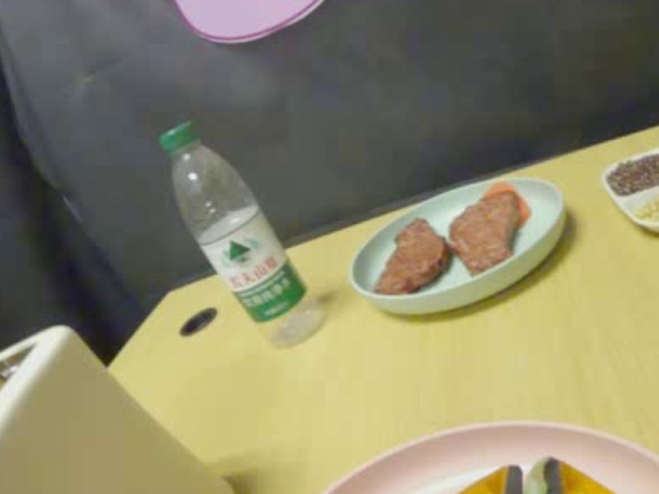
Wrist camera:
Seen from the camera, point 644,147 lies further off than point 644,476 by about 38.2 centimeters.
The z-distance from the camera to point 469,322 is 40.1 centimeters.
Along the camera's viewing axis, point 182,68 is 83.1 centimeters out.
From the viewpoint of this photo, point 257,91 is 82.4 centimeters away.
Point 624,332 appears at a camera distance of 30.0 centimeters.
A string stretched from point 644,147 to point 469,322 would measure 36.5 centimeters.
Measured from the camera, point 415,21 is 70.4 centimeters away.
